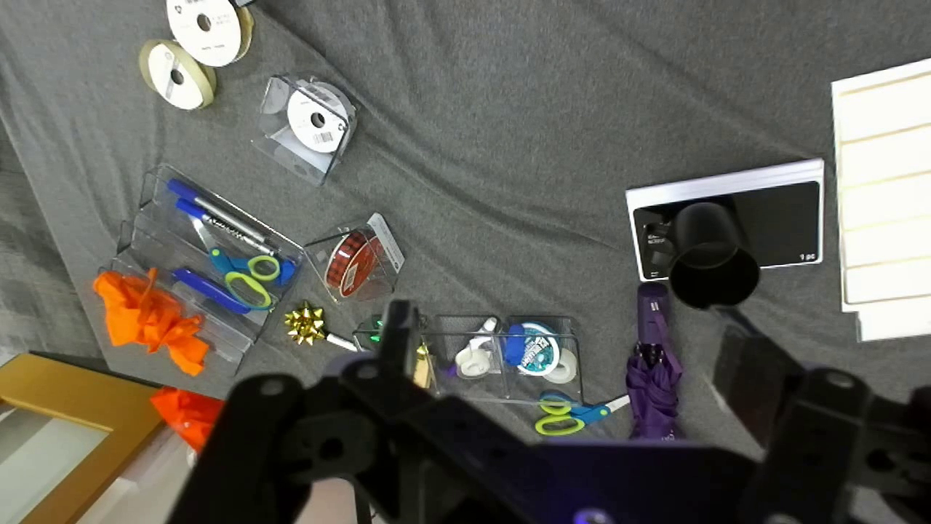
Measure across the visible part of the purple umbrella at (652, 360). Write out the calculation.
Physical size ≈ 6.7 cm
Edges: (628, 360), (678, 361)
Apparent size = √((678 − 628)² + (361 − 360)²) = 50 px
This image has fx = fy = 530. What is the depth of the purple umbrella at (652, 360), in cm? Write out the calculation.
Depth = focal length × physical size ÷ apparent size = 530 × 6.7 ÷ 50 = 71.0 cm
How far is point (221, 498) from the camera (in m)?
0.080
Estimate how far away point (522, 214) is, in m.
0.691
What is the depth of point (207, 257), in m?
0.841
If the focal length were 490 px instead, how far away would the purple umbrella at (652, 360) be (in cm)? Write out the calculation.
Depth = focal length × physical size ÷ apparent size = 490 × 6.7 ÷ 50 = 65.7 cm
